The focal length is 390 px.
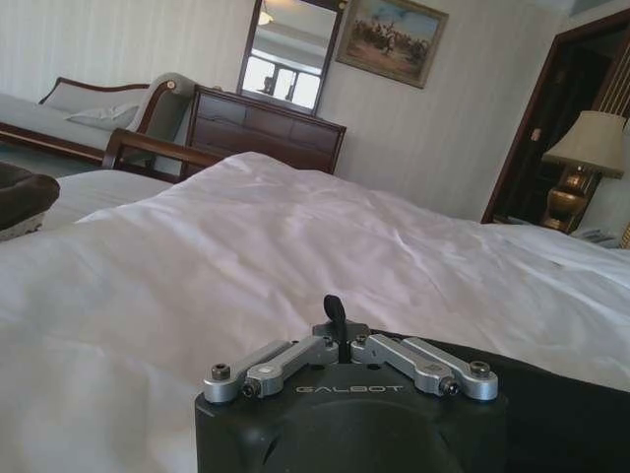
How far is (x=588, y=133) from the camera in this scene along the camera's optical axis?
7.142ft

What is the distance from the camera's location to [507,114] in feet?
11.222

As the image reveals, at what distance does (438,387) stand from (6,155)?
138.82 inches

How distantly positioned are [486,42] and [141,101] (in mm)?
2821

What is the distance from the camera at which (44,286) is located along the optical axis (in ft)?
0.789

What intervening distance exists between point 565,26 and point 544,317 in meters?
3.635

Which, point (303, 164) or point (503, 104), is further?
point (503, 104)

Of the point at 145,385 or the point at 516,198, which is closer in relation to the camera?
the point at 145,385

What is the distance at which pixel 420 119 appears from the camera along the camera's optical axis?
3.401m

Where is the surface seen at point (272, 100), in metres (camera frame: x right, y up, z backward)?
(-0.380, 1.192, -3.267)

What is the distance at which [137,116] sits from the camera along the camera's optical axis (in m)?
2.581

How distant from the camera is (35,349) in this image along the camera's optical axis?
195 millimetres

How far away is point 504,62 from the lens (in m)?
3.298

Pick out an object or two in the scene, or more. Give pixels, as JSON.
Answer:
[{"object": "black cloth", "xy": [551, 399]}]

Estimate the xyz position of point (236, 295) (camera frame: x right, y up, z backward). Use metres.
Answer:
(-0.072, -0.048, -0.347)

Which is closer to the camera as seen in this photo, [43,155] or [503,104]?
[43,155]

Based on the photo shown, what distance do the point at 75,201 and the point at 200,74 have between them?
8.366 ft

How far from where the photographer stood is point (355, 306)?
42.3cm
